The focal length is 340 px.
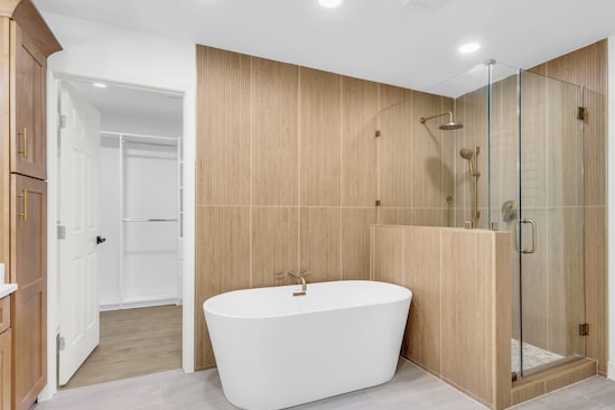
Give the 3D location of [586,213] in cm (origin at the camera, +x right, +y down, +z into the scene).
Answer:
(213, 7, 254)

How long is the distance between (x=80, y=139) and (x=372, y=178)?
7.93 feet

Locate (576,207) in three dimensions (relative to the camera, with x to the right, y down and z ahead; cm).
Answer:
(204, 2, 253)

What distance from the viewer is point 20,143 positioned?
6.31 ft

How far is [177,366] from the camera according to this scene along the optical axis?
270 cm

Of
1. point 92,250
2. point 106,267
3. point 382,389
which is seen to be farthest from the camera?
point 106,267

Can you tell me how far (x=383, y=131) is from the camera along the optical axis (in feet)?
10.6

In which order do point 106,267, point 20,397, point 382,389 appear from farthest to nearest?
point 106,267, point 382,389, point 20,397

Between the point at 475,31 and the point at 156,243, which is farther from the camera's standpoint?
the point at 156,243

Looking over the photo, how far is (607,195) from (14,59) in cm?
378

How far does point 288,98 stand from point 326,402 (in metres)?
2.31

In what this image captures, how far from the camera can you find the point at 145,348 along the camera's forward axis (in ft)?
9.98

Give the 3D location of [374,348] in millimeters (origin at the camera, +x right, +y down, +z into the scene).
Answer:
(452, 963, 2264)

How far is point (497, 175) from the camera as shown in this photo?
2.26 m

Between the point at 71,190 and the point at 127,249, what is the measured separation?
2.19 metres

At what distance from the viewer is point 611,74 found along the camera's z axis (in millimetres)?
2399

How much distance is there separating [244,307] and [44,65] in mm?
2063

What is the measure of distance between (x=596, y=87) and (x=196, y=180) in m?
3.07

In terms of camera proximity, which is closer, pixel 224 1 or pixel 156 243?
pixel 224 1

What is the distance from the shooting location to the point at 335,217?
3090 millimetres

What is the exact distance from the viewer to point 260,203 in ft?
9.26

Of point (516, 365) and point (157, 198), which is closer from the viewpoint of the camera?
point (516, 365)

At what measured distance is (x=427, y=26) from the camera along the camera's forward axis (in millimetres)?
2346
